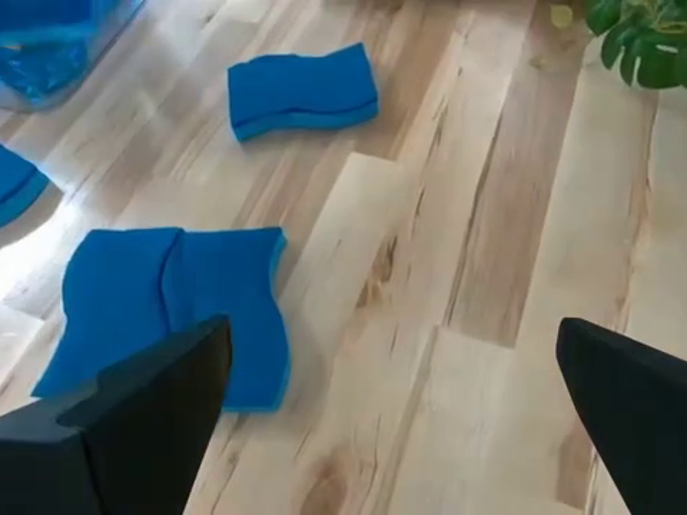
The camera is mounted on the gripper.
Please tell me whether the spot at pixel (274, 398) or the spot at pixel (195, 185) is farther from the camera. The spot at pixel (195, 185).
Please tell me whether the spot at pixel (507, 414) or the spot at pixel (544, 143) is farther from the camera. The spot at pixel (544, 143).
Please tell me whether the spot at pixel (385, 477) or the spot at pixel (123, 242) is farther from the camera. The spot at pixel (123, 242).
Estimate how far from the lens the spot at pixel (305, 212) is. About 30.0 centimetres.
Between the spot at pixel (305, 212) and the spot at pixel (274, 398), how far is it? About 12.1 centimetres.
